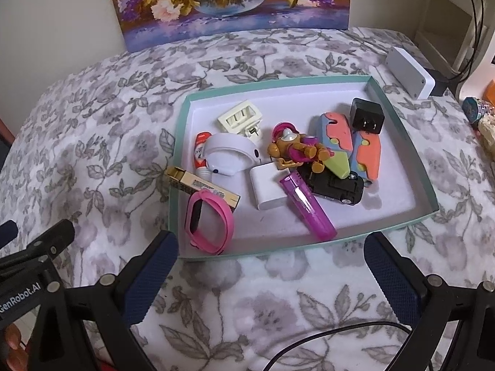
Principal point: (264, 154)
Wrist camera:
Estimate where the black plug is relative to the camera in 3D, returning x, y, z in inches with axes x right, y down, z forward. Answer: (4.7, -2.4, 9.8)
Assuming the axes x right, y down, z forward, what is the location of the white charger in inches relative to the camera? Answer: (-0.1, 0.9, 8.9)
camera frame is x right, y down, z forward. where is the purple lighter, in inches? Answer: (1.5, 1.5, 8.4)
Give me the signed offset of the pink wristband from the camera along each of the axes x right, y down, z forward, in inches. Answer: (-2.5, 2.5, 9.4)
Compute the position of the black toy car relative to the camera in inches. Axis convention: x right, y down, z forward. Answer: (2.8, 0.9, 8.8)
